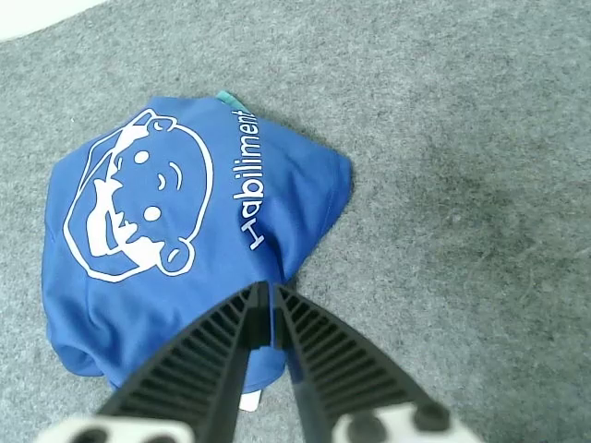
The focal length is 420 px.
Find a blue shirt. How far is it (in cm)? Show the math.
Pixel: (185, 231)
Endpoints: (43, 301), (302, 137)
Apparent size = sqrt((302 - 43)^2 + (301 - 137)^2) = 307 px
True size: about 22.3 cm
Distance from the camera = focal length * true size / apparent size = 420 * 22.3 / 307 = 30.5 cm
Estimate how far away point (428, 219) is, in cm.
30.6
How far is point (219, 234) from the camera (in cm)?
27.3
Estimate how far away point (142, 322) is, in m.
0.298
